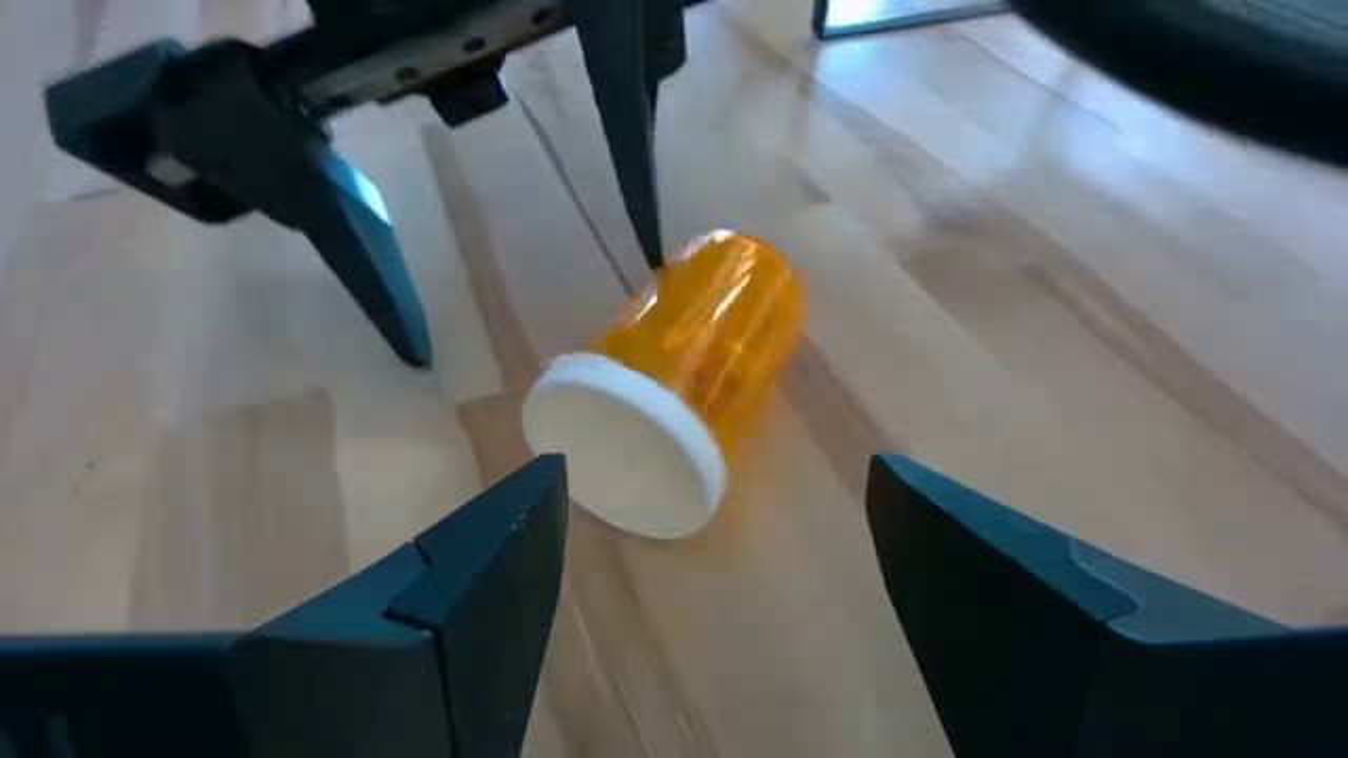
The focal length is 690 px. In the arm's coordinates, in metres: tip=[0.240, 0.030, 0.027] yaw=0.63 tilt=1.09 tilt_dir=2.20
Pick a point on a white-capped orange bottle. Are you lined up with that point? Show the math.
White-capped orange bottle: at (643, 407)
Going straight down, the gripper lands at: (723, 616)
Error right in the picture ~ -0.016 m
Error up in the picture ~ 0.023 m
Picture right, in the arm's axes = (cos(yaw), sin(yaw)) = (cos(0.63), sin(0.63)) = (0.808, 0.589)
Picture up, in the arm's axes = (-sin(yaw), cos(yaw)) = (-0.589, 0.808)
Move = error right * picture right + error up * picture up = -0.016 * (0.808, 0.589) + 0.023 * (-0.589, 0.808) = (-0.026, 0.009) m
Target = tip + move = (0.240, 0.030) + (-0.026, 0.009) = (0.214, 0.039) m
Length of the move = sqrt((-0.026)**2 + 0.009**2) = 0.028 m
Lined up (within 0.02 m)? 0.028 >= 0.02, so no
